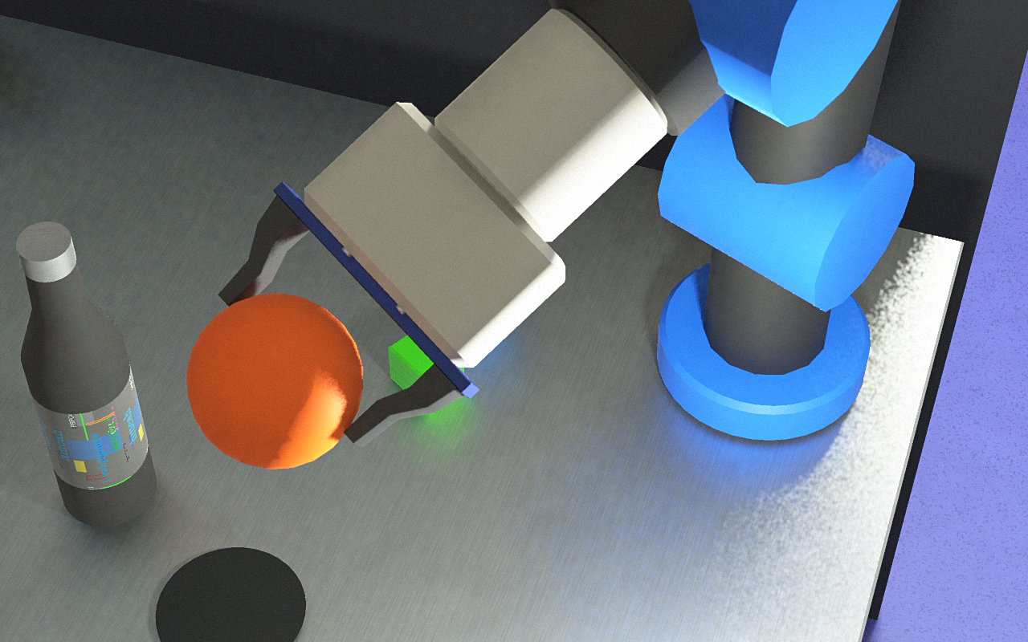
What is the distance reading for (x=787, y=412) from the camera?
4.112 feet

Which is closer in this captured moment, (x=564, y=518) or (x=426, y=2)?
(x=564, y=518)

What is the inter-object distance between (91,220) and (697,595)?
1.707 feet

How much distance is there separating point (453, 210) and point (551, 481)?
1.528 ft

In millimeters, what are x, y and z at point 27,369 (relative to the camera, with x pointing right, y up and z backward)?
(-281, -28, -1135)

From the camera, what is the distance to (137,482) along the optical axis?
4.003 feet

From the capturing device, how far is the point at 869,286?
1.36 meters

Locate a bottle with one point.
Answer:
(82, 387)

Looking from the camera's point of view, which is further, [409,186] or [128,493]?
[128,493]

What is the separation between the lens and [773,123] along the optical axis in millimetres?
1117

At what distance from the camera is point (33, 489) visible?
4.111 ft

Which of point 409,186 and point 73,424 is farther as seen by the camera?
point 73,424

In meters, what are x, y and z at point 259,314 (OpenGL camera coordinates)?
(-0.105, 0.003, -0.809)

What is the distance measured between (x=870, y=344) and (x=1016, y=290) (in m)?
1.16

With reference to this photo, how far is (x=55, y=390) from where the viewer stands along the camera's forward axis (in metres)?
1.13

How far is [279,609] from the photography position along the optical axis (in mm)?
1190

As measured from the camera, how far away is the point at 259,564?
1211mm

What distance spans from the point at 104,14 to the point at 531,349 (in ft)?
2.18
